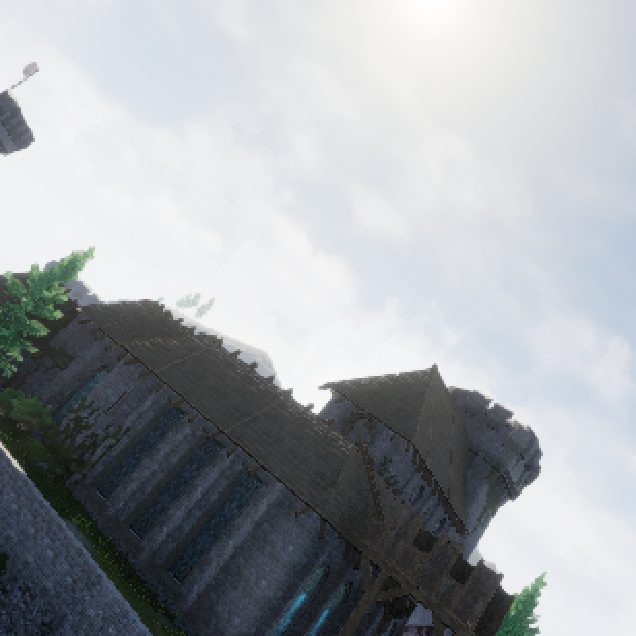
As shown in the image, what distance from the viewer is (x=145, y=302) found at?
47449 millimetres

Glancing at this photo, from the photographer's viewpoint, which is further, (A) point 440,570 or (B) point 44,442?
(B) point 44,442

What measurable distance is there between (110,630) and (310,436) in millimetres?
10748

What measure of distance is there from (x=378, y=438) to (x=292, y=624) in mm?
11059

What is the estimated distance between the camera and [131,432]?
3580cm

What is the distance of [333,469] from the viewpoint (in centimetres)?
3138

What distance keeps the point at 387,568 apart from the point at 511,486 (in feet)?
94.0

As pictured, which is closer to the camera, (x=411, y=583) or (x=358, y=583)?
(x=411, y=583)

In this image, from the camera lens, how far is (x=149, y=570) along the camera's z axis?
31458mm

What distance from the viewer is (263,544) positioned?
30275 mm

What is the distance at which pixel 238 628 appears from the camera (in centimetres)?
2942

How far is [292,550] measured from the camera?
29836 millimetres

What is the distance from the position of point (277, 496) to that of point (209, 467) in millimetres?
3950

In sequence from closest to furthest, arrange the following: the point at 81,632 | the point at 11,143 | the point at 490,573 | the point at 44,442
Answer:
the point at 81,632, the point at 490,573, the point at 44,442, the point at 11,143

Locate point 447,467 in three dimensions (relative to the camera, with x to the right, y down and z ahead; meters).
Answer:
(9.10, 9.77, 46.69)

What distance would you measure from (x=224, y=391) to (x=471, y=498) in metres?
24.9

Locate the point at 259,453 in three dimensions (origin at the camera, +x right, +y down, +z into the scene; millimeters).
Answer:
(-2232, 5661, 32179)

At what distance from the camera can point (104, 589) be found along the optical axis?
2657cm

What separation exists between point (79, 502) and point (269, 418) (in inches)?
349

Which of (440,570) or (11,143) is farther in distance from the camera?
(11,143)

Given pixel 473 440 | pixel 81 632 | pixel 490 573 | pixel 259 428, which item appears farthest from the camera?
pixel 473 440

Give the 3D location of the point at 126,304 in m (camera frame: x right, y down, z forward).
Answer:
(-12.03, -1.37, 47.12)

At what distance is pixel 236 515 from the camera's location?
31087 millimetres
